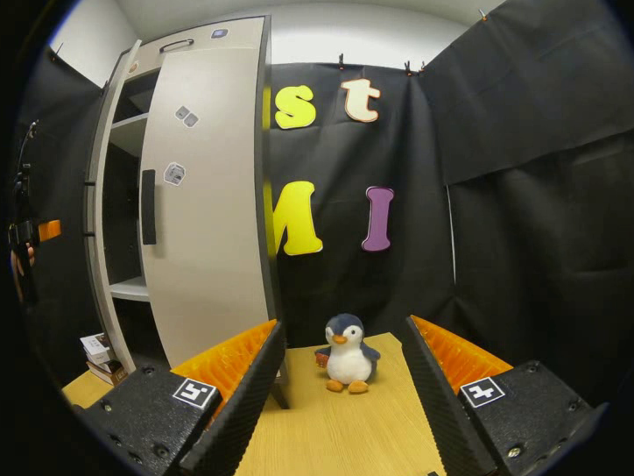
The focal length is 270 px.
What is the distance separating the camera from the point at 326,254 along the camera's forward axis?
112.0 centimetres

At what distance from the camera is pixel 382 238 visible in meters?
1.174

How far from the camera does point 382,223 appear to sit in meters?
1.175

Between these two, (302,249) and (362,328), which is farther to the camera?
(302,249)

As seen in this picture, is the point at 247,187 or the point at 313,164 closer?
the point at 247,187

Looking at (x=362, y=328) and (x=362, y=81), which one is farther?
(x=362, y=81)

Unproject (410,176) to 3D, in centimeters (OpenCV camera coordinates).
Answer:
(44.5, -33.4, 119.0)

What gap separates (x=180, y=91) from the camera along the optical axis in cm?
42.1

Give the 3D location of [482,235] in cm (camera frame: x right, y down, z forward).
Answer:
(72.5, -0.9, 100.3)

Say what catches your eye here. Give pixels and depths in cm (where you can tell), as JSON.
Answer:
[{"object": "plush penguin", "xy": [348, 353], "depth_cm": 56.3}, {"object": "tall grey cabinet", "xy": [197, 193], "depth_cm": 44.3}, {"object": "light wooden tabletop", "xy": [337, 447]}]

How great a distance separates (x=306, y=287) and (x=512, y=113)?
1.188 m

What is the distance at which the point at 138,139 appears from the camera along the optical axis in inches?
22.35

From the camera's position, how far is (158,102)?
41.3 centimetres

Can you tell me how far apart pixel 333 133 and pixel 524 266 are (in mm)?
1062

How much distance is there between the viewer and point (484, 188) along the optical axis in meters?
0.956

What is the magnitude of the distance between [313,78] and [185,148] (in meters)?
1.012

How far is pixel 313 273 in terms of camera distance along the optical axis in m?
1.106

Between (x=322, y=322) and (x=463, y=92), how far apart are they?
4.518 ft
